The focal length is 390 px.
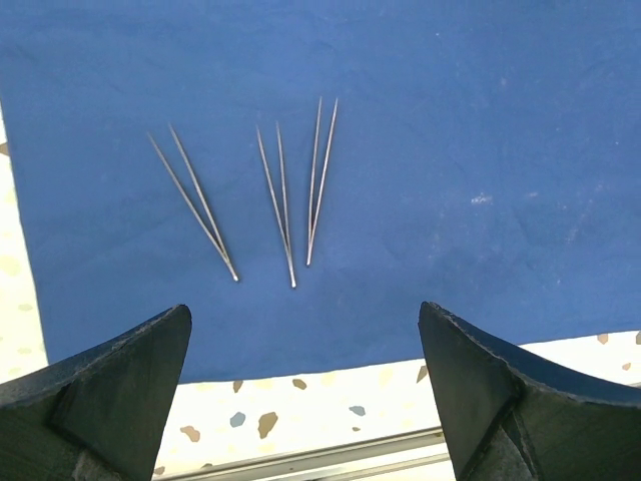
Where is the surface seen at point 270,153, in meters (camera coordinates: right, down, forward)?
(-0.044, -0.070, 0.305)

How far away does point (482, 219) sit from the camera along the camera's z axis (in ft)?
1.06

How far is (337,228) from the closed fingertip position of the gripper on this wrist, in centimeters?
17.2

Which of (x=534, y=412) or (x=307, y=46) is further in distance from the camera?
(x=307, y=46)

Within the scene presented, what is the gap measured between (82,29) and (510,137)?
0.34 metres

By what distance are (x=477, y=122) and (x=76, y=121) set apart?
31.1 cm

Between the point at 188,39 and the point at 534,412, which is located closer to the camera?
the point at 534,412

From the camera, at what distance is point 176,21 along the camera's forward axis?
28.8 cm

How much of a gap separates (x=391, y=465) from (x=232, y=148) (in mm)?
309

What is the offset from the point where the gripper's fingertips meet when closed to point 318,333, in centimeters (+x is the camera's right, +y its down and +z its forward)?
(0.1, 5.0, 17.7)

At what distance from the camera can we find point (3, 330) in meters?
0.30

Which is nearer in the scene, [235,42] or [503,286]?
[235,42]

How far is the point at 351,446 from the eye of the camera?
0.35 meters

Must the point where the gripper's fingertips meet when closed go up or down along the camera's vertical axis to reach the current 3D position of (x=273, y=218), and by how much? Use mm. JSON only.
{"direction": "up", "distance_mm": 44}

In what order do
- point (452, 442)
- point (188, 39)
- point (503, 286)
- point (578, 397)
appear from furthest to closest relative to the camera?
point (503, 286), point (188, 39), point (452, 442), point (578, 397)

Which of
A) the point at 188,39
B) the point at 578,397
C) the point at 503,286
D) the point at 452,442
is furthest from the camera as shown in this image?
the point at 503,286

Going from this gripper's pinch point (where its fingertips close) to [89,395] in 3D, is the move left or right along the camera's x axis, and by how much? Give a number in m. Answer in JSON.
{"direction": "left", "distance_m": 0.043}

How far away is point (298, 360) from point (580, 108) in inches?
12.45

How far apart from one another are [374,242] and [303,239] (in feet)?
0.19

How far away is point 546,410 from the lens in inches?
2.61

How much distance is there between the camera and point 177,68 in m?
0.29

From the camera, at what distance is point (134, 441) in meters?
0.10

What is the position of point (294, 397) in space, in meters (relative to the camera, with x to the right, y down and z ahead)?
(-0.028, 0.132, 0.336)

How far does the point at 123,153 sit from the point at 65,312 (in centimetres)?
13.3

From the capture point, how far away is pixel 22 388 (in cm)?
7.6

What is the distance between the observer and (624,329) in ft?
1.16

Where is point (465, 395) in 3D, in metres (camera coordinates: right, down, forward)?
(0.037, 0.040, 0.103)
